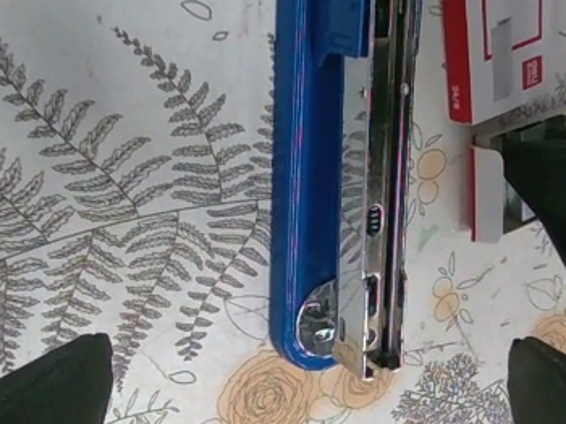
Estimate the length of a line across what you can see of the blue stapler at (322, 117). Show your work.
Physical size ~ 3.9 cm
Edges: (275, 116), (409, 119)
Size in pixels = sqrt((409 - 275)**2 + (119 - 116)**2) = 134 px
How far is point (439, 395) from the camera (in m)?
0.29
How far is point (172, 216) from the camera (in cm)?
19.6
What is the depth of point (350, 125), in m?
0.20
